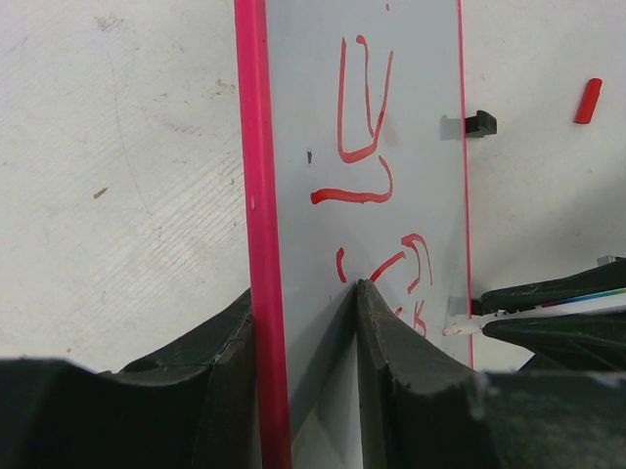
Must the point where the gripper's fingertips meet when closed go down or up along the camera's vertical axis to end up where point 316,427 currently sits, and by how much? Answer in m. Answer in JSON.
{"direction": "down", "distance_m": 0.036}

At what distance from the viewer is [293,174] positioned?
0.369ft

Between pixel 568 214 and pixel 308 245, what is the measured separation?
0.35m

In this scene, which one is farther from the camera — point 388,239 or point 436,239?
point 436,239

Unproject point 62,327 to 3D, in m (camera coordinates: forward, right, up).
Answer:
(0.332, -0.194, -0.072)

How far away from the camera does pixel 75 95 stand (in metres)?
0.33

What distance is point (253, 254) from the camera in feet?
0.34

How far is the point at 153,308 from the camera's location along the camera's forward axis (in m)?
0.34

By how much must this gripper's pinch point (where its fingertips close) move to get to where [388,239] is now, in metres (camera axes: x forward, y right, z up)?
(0.024, 0.030, 0.017)

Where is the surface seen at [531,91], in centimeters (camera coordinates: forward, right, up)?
(36.7, 19.5, 12.7)

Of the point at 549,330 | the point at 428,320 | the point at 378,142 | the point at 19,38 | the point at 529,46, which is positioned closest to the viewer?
the point at 378,142

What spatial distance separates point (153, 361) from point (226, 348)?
0.045ft

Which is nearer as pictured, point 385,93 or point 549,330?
point 385,93

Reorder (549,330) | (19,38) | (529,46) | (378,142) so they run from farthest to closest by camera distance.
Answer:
(529,46), (19,38), (549,330), (378,142)

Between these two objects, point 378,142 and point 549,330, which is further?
point 549,330

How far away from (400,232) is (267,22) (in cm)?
10.9

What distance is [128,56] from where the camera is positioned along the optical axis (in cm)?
33.2

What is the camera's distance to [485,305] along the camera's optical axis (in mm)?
227

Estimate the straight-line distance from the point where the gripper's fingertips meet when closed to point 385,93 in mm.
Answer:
87

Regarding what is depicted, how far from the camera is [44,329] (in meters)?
0.33

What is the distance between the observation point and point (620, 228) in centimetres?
38.0

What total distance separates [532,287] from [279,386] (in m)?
0.16

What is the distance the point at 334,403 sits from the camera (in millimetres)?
128

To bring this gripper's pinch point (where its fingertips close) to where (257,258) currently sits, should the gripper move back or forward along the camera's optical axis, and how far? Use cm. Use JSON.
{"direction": "back", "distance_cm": 4.7}

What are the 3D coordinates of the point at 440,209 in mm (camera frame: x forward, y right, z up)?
(248, 76, 15)

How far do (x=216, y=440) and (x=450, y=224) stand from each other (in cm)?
22.8

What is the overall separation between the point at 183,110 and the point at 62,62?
95 millimetres
